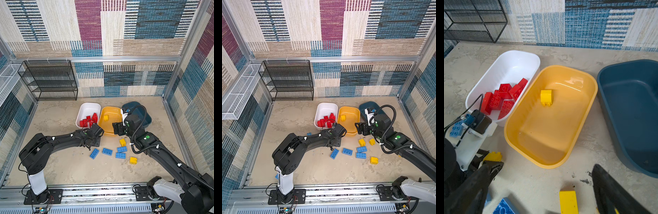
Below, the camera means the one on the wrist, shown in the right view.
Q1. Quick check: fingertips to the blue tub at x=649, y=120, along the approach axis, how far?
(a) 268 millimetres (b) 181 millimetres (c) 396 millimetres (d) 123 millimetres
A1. b

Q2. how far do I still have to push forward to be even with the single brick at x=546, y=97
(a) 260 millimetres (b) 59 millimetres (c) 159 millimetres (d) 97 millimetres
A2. a

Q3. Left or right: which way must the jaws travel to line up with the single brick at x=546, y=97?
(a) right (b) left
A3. a

